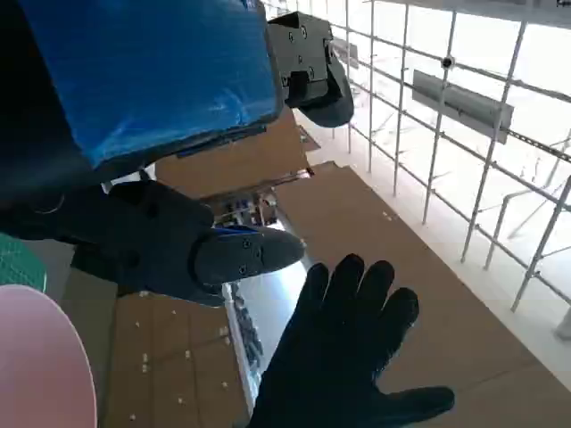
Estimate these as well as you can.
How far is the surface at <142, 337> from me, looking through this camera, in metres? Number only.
2.295

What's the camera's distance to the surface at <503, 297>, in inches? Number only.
103.8

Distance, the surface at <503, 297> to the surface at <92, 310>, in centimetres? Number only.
291.8

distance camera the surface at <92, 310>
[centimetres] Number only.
220.1

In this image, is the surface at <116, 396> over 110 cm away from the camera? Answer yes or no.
yes

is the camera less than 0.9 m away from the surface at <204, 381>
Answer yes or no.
no

